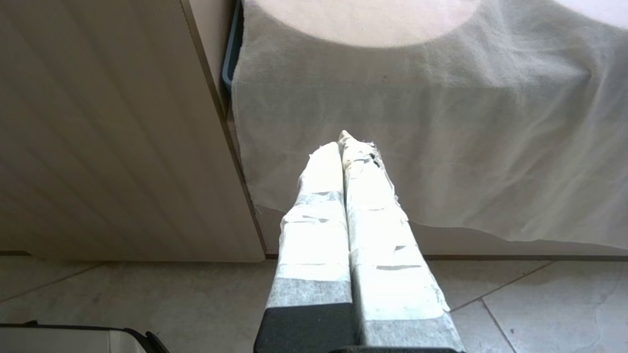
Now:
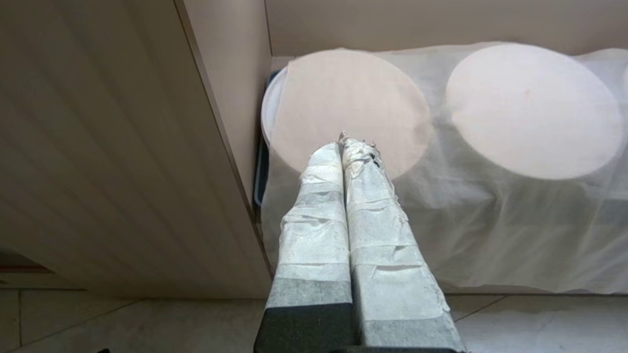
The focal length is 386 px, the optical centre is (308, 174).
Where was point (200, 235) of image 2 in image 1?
[144, 140]
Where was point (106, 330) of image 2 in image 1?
[51, 303]
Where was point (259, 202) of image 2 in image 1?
[228, 79]
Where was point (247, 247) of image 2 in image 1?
[217, 167]
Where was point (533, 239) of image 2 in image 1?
out of view
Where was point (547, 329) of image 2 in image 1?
[608, 302]
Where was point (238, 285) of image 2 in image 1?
[214, 239]
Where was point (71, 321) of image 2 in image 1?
[9, 292]
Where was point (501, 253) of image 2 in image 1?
[576, 178]
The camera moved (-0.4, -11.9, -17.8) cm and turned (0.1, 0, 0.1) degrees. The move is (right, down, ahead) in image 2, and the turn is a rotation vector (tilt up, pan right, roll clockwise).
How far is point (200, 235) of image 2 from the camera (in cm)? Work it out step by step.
Match in image 1: (144, 140)
Lens distortion: small
Corrected for the turn = (144, 140) rotated by (-0.1, 0, -0.1) degrees = (144, 141)
Parallax in y = 141 - 235 = -94 px
Pixels from centre = 141 - 174 = -33 px
Depth = (focal length * move down - pixels from centre * move ahead) / parallax = (386 * (-11.9) - (-33) * (-17.8)) / (-94) = (-4593.4 - 587.4) / (-94) = -5180.8 / (-94) = 55.1 cm
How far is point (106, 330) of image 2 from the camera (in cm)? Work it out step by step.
Match in image 1: (51, 303)
Lens distortion: small
Corrected for the turn = (51, 303) rotated by (-0.1, 0, -0.1) degrees = (51, 304)
Parallax in x = 51 - 106 = -55 px
Pixels from centre = 51 - 308 = -257 px
Depth = (focal length * move right - pixels from centre * move ahead) / parallax = (386 * (-0.4) - (-257) * (-17.8)) / (-55) = (-154.4 - 4574.6) / (-55) = -4729 / (-55) = 86.0 cm
